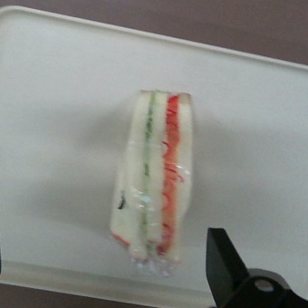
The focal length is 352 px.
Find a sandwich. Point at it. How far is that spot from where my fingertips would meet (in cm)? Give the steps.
Where the fingertips would meet: at (106, 232), depth ≈ 16.3 cm
Sandwich: at (151, 178), depth ≈ 27.4 cm
Forward = object depth - fingertip depth = 27.4 - 16.3 = 11.1 cm
Right of the fingertips ≈ 2.7 cm
Down from the fingertips ≈ -0.6 cm
Straight-line distance = sqrt(forward^2 + right^2 + down^2) = sqrt(11.1^2 + 2.7^2 + (-0.6)^2) = 11.4 cm
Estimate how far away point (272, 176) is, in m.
0.35
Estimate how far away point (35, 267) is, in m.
0.35
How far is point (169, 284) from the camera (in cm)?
36.4
